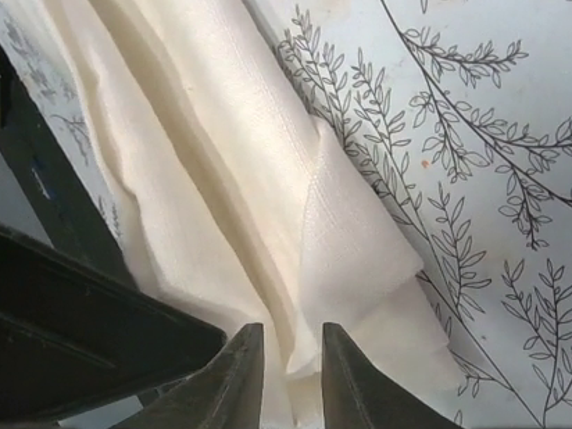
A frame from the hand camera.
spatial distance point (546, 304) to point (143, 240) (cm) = 12.8
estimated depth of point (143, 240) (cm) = 18.9
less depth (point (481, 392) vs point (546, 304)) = point (546, 304)
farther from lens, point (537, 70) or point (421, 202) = point (421, 202)
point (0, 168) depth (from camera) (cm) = 51.4
